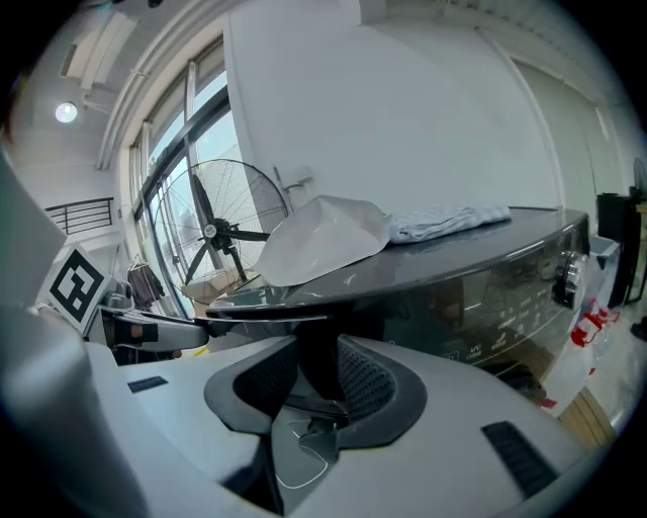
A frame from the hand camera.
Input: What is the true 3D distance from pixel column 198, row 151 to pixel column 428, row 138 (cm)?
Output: 215.4
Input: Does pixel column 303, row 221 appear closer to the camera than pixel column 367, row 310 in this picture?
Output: No
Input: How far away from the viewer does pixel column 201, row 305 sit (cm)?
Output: 106.3
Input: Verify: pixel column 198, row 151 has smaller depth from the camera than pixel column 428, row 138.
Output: No
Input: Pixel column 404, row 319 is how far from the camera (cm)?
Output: 10.0
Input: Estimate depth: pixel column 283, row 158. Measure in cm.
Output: 78.0
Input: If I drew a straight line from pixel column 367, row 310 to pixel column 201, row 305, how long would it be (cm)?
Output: 143.8
